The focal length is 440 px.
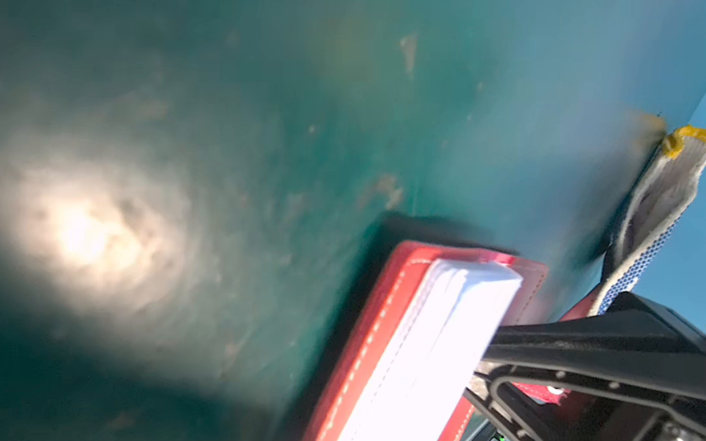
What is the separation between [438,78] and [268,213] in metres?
0.038

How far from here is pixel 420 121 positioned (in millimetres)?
82

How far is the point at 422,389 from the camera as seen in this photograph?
0.125 meters

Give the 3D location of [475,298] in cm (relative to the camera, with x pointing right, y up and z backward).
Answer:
(3.2, -2.0, -12.4)

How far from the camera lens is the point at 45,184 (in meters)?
0.036

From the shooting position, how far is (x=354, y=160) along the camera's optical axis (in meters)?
0.072

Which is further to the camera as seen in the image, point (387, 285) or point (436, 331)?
point (436, 331)

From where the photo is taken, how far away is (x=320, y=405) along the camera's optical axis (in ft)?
0.327

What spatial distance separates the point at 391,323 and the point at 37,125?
80mm

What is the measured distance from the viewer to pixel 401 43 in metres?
0.066

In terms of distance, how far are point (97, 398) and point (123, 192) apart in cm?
2.7

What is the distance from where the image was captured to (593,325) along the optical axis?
174 mm

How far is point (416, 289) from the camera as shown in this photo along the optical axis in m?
0.102

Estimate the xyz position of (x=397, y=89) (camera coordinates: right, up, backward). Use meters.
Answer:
(0.006, 0.019, -0.071)

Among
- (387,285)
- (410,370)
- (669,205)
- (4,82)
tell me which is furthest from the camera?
(669,205)

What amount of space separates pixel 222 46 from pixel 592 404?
186mm

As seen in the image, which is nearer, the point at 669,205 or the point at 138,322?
the point at 138,322

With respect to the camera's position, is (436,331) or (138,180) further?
(436,331)

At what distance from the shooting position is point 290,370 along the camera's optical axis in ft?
0.294

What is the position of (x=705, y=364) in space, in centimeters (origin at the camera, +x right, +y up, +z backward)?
(11.3, -4.4, -15.9)

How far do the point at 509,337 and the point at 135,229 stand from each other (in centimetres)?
15.3

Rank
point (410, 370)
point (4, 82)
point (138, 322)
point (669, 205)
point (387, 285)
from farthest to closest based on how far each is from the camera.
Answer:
point (669, 205), point (410, 370), point (387, 285), point (138, 322), point (4, 82)
